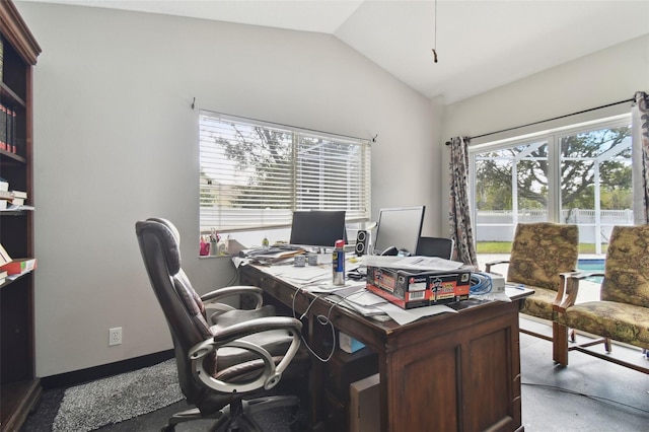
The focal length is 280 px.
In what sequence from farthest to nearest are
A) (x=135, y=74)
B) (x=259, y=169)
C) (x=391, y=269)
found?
(x=259, y=169), (x=135, y=74), (x=391, y=269)

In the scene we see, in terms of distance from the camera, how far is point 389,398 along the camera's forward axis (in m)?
0.94

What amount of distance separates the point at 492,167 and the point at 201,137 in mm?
3236

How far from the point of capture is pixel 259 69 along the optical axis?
2.51m

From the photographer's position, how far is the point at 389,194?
3348 mm

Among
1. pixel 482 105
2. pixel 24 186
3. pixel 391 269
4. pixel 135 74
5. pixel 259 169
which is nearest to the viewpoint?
pixel 391 269

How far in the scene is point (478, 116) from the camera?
132 inches

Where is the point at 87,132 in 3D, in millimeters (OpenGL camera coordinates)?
(-1590, 562, -1879)

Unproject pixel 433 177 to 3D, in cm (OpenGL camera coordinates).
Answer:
(145, 51, -372)

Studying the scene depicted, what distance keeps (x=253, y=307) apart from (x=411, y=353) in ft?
5.02

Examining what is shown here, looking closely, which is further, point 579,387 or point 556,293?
point 556,293

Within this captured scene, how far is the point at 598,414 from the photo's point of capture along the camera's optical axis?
1575 mm

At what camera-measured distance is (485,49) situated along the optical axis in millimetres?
2691

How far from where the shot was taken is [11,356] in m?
1.61

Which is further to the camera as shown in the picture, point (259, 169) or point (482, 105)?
point (482, 105)

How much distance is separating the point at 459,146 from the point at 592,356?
7.61 feet

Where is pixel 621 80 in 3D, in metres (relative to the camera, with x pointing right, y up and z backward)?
(2.45, 1.12, -2.31)

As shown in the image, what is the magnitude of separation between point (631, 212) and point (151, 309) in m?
3.95

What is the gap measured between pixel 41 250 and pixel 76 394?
918 mm

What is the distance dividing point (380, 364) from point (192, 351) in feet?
2.24

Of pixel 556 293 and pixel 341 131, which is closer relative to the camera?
pixel 556 293

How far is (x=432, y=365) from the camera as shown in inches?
41.6

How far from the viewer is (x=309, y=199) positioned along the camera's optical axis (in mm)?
2873
